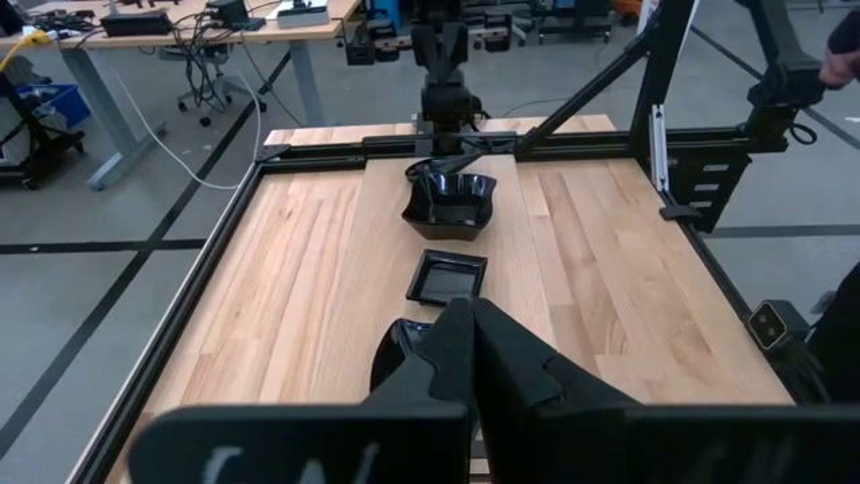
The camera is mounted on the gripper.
[request] What would you say the width of the square plate at column 449, row 273 is?
[reply] Around 2.3 inches
